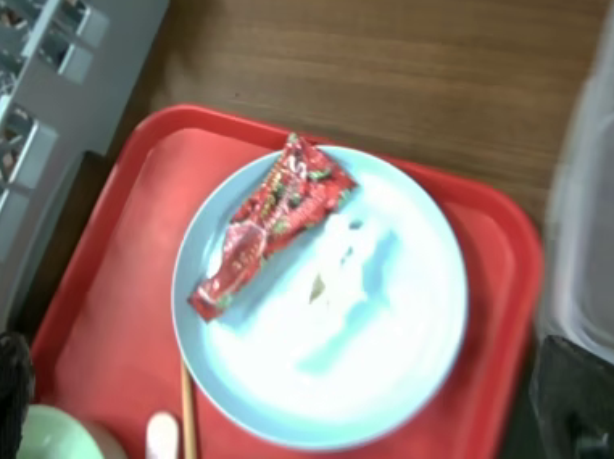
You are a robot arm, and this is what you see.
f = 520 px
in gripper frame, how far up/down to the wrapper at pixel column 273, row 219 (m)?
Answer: down by 0.11
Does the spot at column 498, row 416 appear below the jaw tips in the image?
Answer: yes
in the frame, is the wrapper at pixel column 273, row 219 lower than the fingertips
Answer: no
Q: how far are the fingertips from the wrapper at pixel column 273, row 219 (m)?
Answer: 0.25
